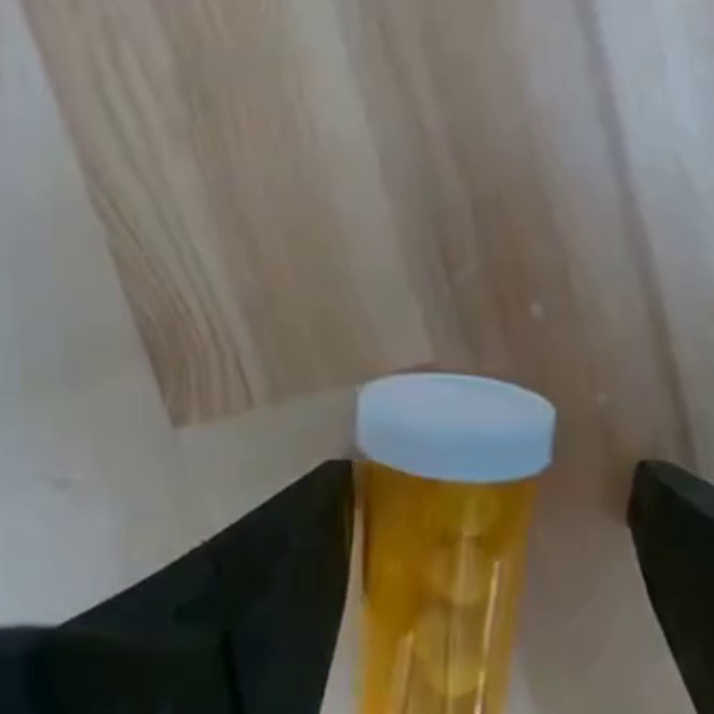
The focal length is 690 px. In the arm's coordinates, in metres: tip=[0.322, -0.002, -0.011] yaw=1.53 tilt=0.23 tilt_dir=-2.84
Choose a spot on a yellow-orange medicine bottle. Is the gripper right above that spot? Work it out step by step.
Yellow-orange medicine bottle: at (452, 429)
Going straight down, the gripper lands at: (501, 486)
Gap right in the picture ~ -0.007 m
Gap up in the picture ~ 0.012 m
Picture right, in the arm's axes = (cos(yaw), sin(yaw)) = (cos(1.53), sin(1.53)) = (0.041, 0.999)
Picture up, in the arm's axes = (-sin(yaw), cos(yaw)) = (-0.999, 0.041)
Move = gap right * picture right + gap up * picture up = -0.007 * (0.041, 0.999) + 0.012 * (-0.999, 0.041) = (-0.012, -0.007) m
Goal = tip + move = (0.322, -0.002) + (-0.012, -0.007) = (0.310, -0.009) m
Distance to move = sqrt((-0.012)**2 + (-0.007)**2) = 0.014 m
Lined up (within 0.02 m)? 0.014 < 0.02, so yes
